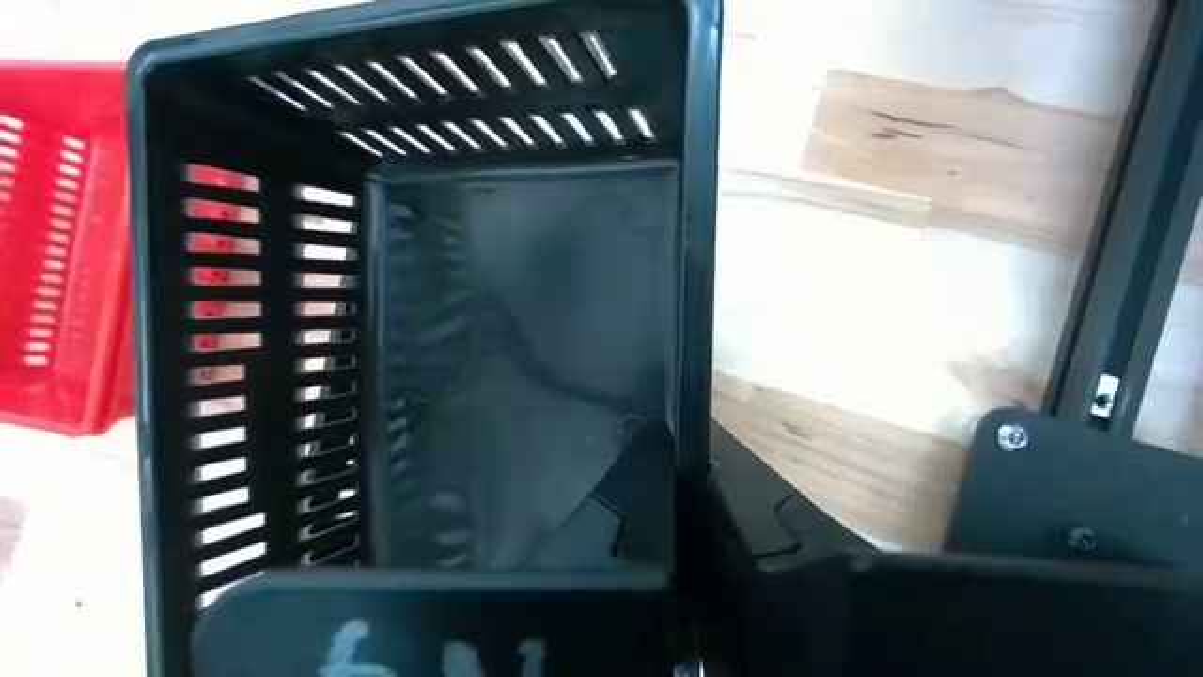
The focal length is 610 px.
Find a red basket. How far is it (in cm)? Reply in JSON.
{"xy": [57, 247], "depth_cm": 31.6}
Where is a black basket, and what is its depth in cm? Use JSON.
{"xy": [435, 320], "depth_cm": 17.2}
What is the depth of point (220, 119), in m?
0.138
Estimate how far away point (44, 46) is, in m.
0.347
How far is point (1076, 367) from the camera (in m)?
0.222
